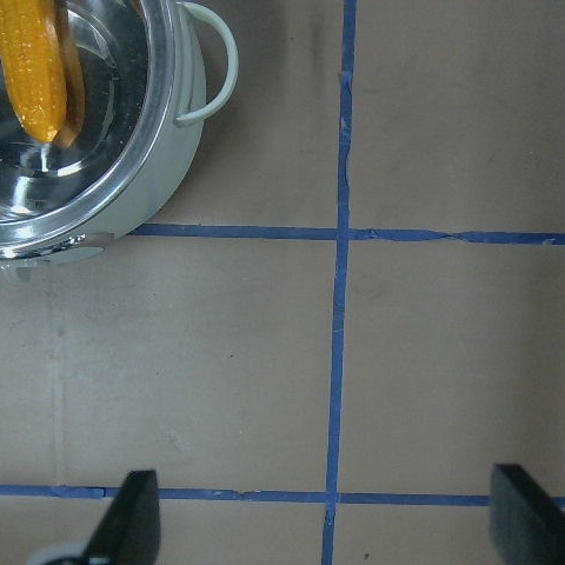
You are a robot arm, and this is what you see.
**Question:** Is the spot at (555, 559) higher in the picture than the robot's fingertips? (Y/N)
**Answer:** N

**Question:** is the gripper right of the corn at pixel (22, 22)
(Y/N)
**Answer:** Y

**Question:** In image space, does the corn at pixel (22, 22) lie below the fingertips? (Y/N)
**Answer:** N

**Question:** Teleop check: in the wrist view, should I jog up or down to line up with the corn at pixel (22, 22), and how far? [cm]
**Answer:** 21.3 up

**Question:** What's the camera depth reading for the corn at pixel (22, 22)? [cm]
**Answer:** 36.3

